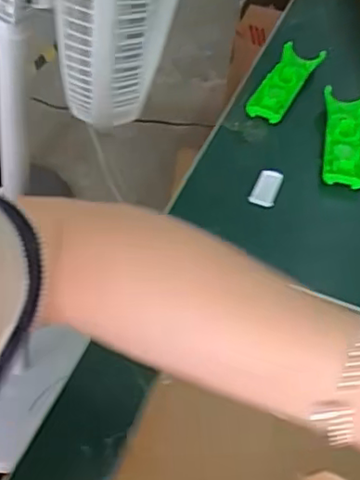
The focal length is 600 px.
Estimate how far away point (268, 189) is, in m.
0.630
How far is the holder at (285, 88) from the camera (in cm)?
77.0
